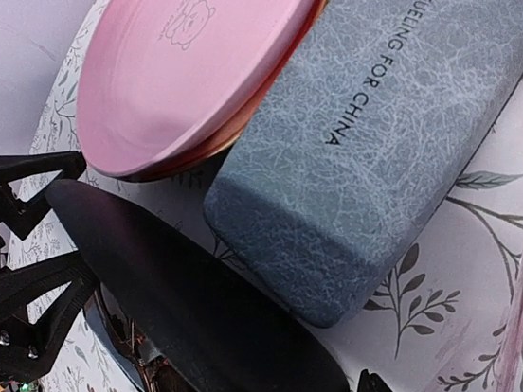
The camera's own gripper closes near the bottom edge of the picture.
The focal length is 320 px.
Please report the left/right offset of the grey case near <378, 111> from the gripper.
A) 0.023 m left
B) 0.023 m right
B)
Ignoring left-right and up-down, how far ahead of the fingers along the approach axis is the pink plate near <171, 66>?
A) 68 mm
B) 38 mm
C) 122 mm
C)
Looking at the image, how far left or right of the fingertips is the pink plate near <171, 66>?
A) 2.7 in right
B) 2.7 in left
B)
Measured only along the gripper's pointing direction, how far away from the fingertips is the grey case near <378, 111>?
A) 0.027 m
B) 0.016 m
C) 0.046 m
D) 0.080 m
A)
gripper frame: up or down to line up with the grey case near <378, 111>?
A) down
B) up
B)
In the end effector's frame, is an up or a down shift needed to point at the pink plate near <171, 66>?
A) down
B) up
B)
